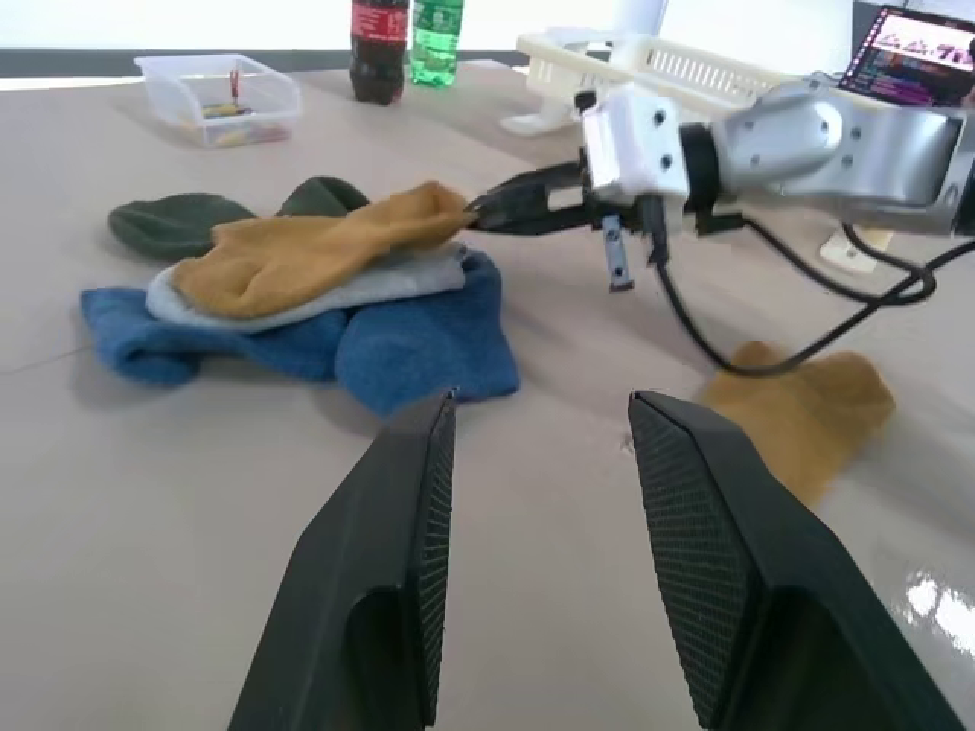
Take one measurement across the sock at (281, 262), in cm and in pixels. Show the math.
Real size: about 15.2 cm
Edge pixels: (174, 284), (467, 224)
Size in the image = sqrt((467 - 174)^2 + (284 - 224)^2) = 299 px
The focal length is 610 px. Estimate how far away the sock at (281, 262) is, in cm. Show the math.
Depth = focal length * real size / size in the image = 610 * 15.2 / 299 = 31.0 cm
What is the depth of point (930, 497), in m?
0.290
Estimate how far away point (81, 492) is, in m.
0.216
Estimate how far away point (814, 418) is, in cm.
31.0
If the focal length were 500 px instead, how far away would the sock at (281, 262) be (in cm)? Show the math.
Depth = focal length * real size / size in the image = 500 * 15.2 / 299 = 25.4 cm
